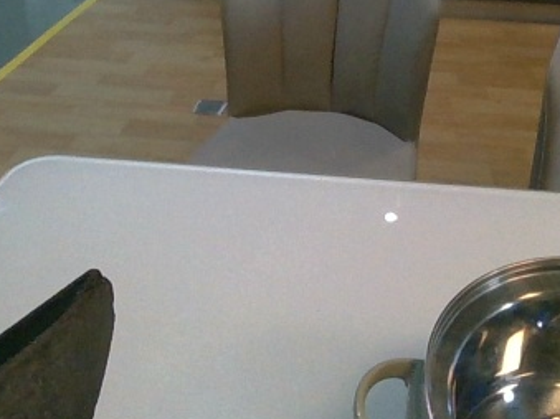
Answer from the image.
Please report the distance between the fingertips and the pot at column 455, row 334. roughly 30.9 cm
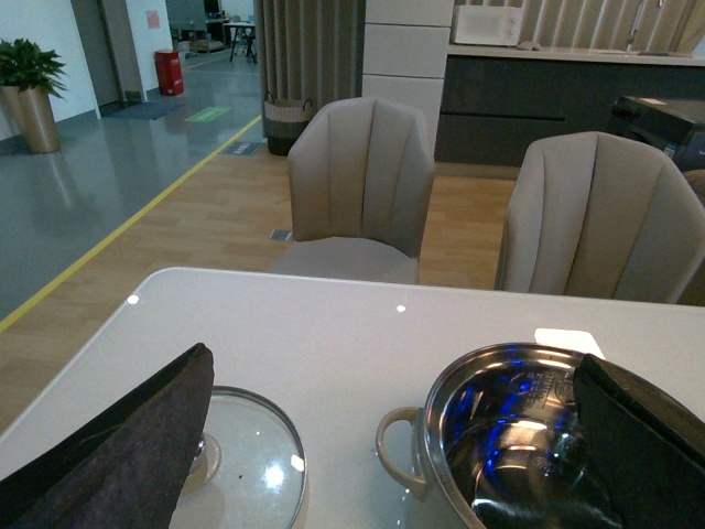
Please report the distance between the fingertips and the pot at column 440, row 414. roughly 29.6 cm
